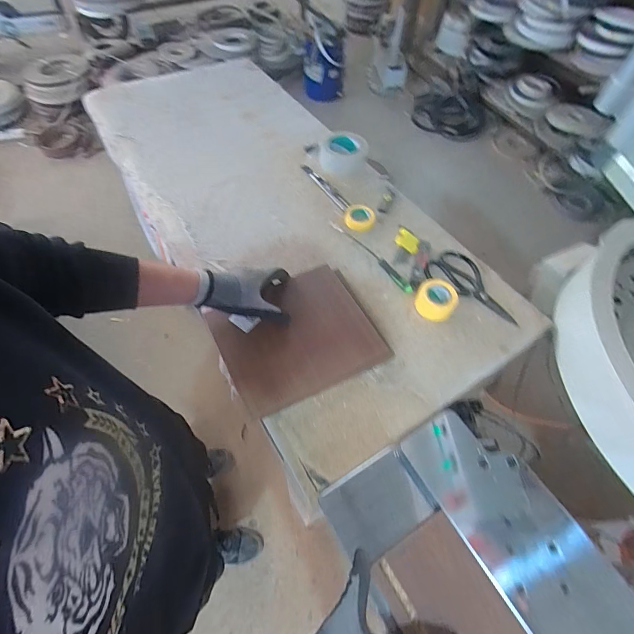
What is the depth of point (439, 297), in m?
0.627
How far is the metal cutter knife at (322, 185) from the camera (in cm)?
83.0
